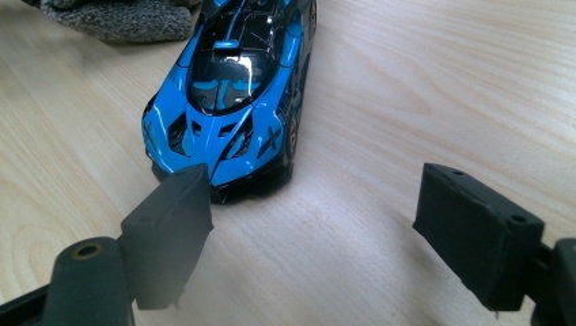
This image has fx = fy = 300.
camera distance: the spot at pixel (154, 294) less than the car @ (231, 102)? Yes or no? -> yes
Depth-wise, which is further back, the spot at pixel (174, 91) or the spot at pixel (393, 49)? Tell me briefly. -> the spot at pixel (393, 49)
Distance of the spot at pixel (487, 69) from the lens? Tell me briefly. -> 6.0 inches, roughly.
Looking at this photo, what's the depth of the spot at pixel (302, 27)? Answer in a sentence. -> The camera is 6.0 inches from the spot at pixel (302, 27).
